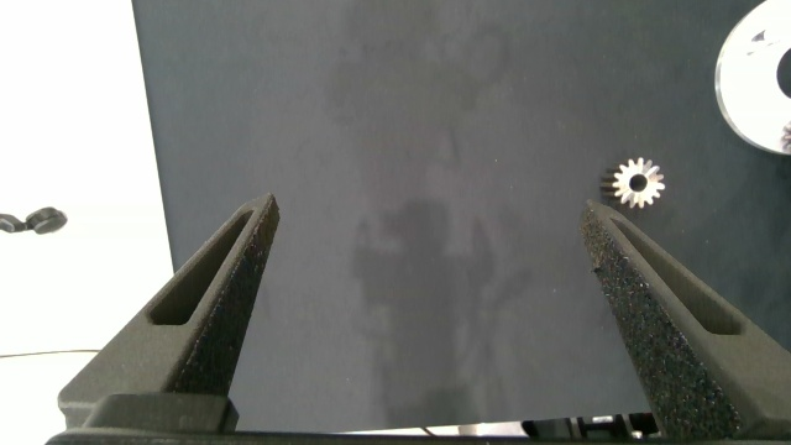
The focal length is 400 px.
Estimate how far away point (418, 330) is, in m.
0.389
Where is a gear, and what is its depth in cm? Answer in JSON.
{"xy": [633, 184], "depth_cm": 34.8}
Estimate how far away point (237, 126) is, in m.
0.381
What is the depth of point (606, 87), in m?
0.357
